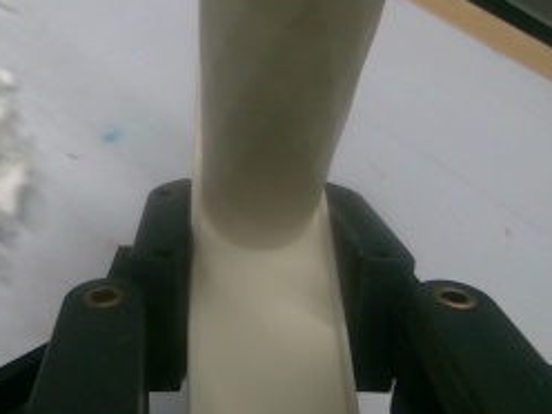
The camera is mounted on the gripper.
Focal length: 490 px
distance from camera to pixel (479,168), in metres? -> 0.296 metres, roughly.
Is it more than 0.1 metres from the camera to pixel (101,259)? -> Yes.
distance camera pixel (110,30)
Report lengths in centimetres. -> Looks like 26.8 centimetres.
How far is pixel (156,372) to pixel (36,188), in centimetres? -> The distance is about 14.9 centimetres.
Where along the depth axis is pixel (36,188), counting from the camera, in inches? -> Maybe 7.7 inches.
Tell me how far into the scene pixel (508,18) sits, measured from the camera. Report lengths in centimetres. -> That's 158.2 centimetres.
